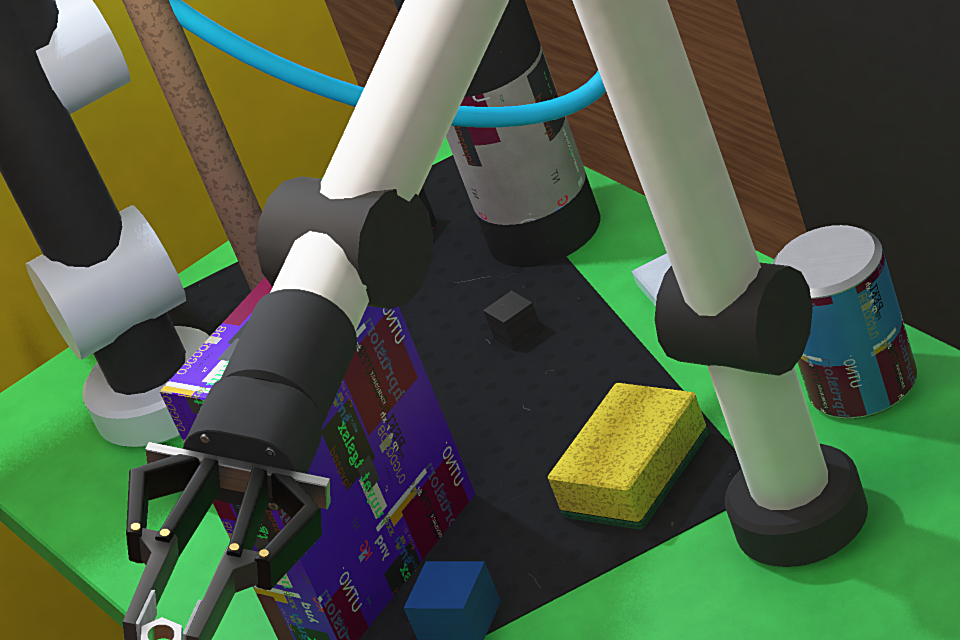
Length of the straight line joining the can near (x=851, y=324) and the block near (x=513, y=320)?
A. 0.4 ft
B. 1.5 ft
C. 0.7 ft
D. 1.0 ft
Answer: D
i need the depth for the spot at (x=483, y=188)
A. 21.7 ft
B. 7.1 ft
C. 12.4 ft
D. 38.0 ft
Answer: B
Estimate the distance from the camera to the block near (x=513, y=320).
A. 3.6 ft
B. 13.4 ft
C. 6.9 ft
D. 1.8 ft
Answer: C
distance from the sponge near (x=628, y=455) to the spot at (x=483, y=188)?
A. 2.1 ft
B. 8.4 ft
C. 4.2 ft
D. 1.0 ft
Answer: D
